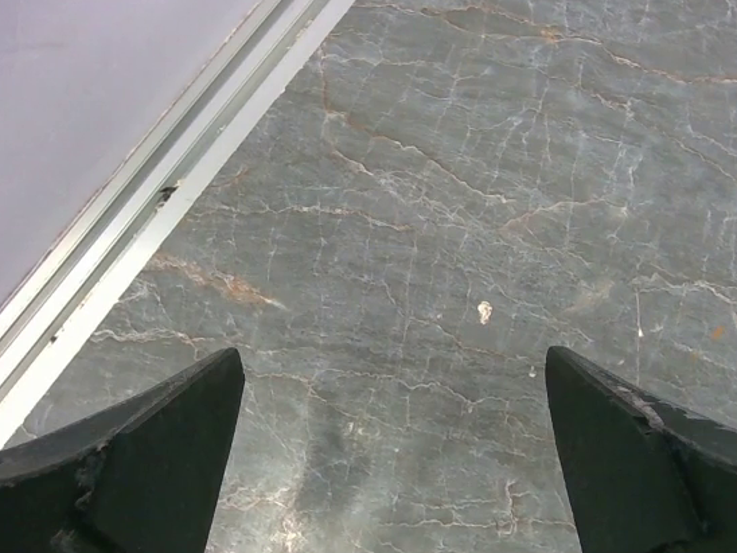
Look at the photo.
depth at the surface at column 560, row 394:
132 millimeters
viewer distance to the surface at column 588, row 460:
112 millimeters
estimated 3D distance, the surface at column 287, row 45 to the surface at column 386, row 318:
161 millimeters
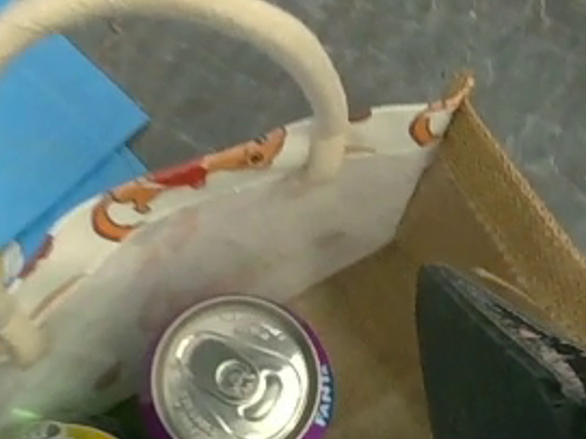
depth at the surface at column 46, row 171:
402 millimeters
viewer distance to the surface at column 115, row 312:
307 millimeters
estimated 3D distance, the surface at column 210, row 433 to the surface at column 368, row 249:
146 millimeters
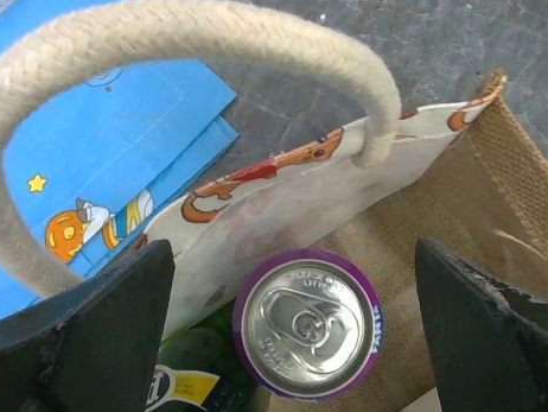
depth at the surface at column 250, row 0:
333 millimeters
viewer distance to the surface at column 83, row 56:
66 millimeters
estimated 3D distance, the surface at column 150, row 261 to the surface at column 151, row 147:
201 millimeters
